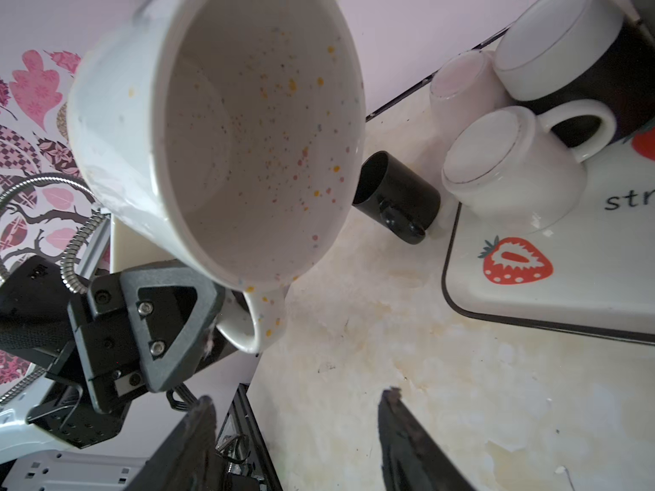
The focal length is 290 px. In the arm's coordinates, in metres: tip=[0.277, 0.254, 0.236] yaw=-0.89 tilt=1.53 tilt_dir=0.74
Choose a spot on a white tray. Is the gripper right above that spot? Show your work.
White tray: at (629, 285)
Where the gripper would land: below the picture
Gap right in the picture ≈ 0.102 m
Gap up in the picture ≈ 0.097 m
Picture right, in the arm's axes = (cos(yaw), sin(yaw)) = (cos(-0.89), sin(-0.89)) = (0.629, -0.777)
Picture up, in the arm's axes = (-sin(yaw), cos(yaw)) = (0.777, 0.629)
Move = gap right × picture right + gap up × picture up = 0.102 × (0.629, -0.777) + 0.097 × (0.777, 0.629) = (0.140, -0.018) m
Goal = tip + move = (0.277, 0.254) + (0.140, -0.018) = (0.417, 0.236) m
Distance to move = √(0.140² + (-0.018)²) = 0.141 m
Lined up (within 0.02 m)? 0.141 ≥ 0.02, so no
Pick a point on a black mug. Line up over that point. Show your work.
Black mug: at (396, 196)
Where the gripper would land: below the picture
Gap right in the picture ≈ 0.035 m
Gap up in the picture ≈ 0.286 m
Picture right, in the arm's axes = (cos(yaw), sin(yaw)) = (cos(-0.89), sin(-0.89)) = (0.629, -0.777)
Picture up, in the arm's axes = (-sin(yaw), cos(yaw)) = (0.777, 0.629)
Move = gap right × picture right + gap up × picture up = 0.035 × (0.629, -0.777) + 0.286 × (0.777, 0.629) = (0.244, 0.153) m
Goal = tip + move = (0.277, 0.254) + (0.244, 0.153) = (0.521, 0.407) m
Distance to move = √(0.244² + 0.153²) = 0.288 m
Lined up already (within 0.02 m)? 0.288 ≥ 0.02, so no
